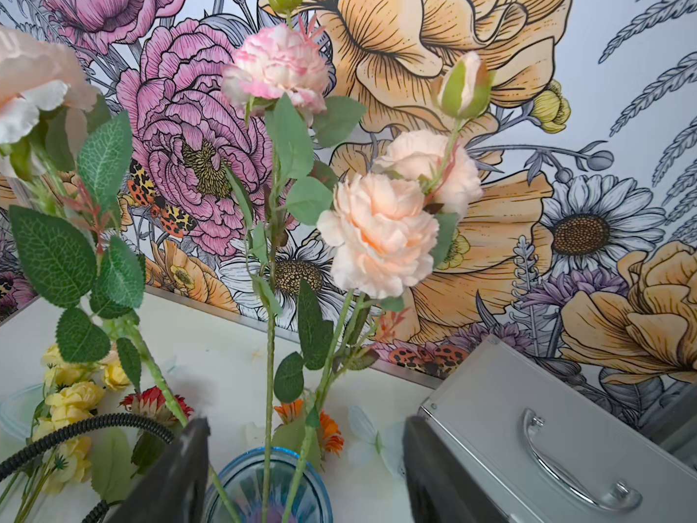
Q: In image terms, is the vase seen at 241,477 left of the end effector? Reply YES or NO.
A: YES
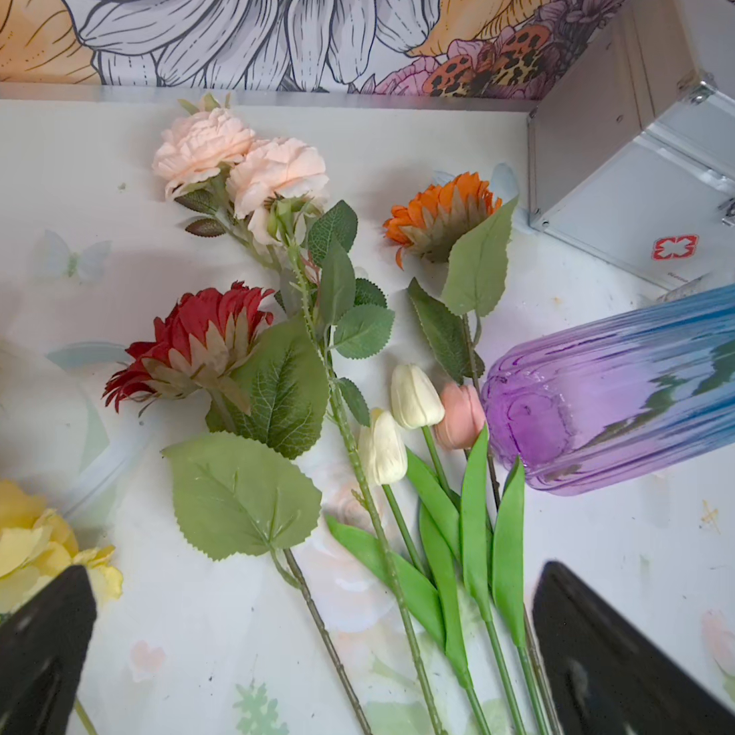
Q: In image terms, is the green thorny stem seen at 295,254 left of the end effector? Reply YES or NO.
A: YES
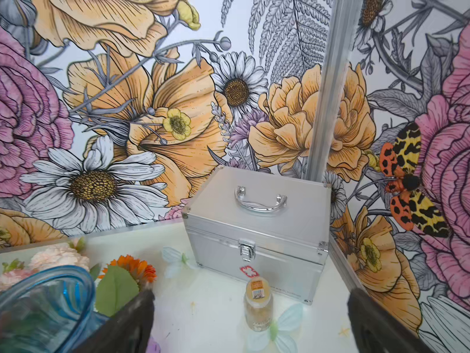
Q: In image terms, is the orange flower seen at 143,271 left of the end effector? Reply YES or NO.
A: YES
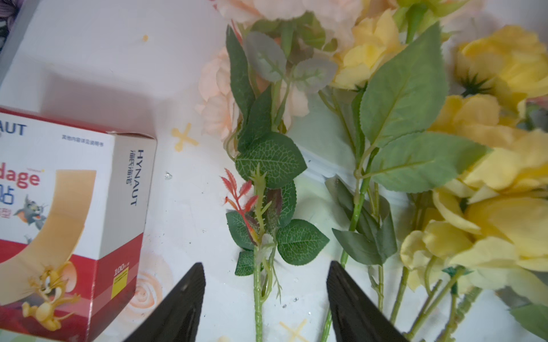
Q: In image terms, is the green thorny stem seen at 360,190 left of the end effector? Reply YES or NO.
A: NO
